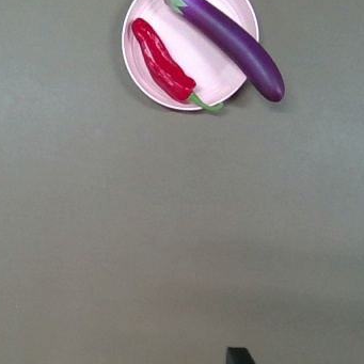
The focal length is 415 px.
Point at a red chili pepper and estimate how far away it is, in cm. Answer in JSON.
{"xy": [162, 58], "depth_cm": 60.2}
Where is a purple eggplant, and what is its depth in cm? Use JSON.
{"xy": [225, 37], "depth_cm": 58.5}
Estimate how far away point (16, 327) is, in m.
0.687
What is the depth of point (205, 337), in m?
0.683
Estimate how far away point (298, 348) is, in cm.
68.2
